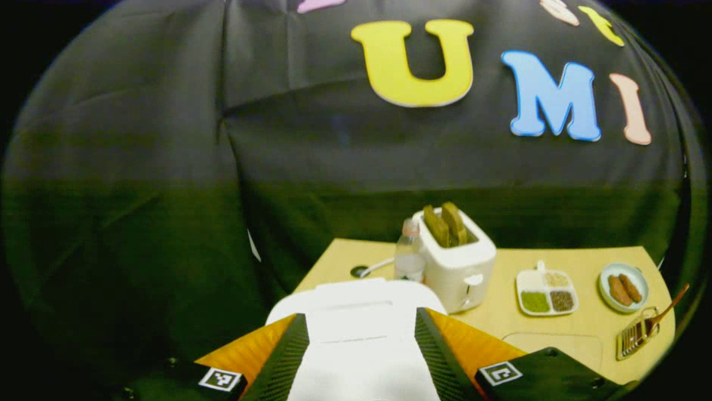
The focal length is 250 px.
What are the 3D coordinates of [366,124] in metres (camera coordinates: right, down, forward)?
(0.029, -0.253, 0.673)

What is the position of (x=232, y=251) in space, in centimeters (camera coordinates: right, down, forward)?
(-46.3, 21.0, 80.1)

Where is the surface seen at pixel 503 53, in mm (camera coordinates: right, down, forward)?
(423, -490, 475)

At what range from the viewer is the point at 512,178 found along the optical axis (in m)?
0.631

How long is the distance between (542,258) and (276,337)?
0.742 meters

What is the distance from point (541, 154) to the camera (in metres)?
0.570

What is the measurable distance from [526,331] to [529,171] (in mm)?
527

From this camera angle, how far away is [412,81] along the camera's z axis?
1.938 feet

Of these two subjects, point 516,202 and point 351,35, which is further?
point 516,202

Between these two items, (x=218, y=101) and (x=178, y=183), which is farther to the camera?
(x=218, y=101)

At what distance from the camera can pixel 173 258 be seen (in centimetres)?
59.4

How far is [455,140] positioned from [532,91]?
319mm

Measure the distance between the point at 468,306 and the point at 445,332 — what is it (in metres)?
0.423

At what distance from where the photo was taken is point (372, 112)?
65.5 centimetres

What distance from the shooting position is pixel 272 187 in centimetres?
81.8

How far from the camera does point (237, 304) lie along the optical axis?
30.98 inches

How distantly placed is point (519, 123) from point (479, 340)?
2.331 ft

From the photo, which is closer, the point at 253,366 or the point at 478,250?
the point at 253,366

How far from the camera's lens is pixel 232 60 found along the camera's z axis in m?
0.656

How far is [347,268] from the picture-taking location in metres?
0.658

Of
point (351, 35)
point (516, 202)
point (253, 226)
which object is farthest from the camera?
point (253, 226)

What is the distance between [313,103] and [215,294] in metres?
0.818

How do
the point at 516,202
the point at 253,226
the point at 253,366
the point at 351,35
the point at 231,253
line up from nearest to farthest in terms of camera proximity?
the point at 253,366
the point at 351,35
the point at 516,202
the point at 231,253
the point at 253,226
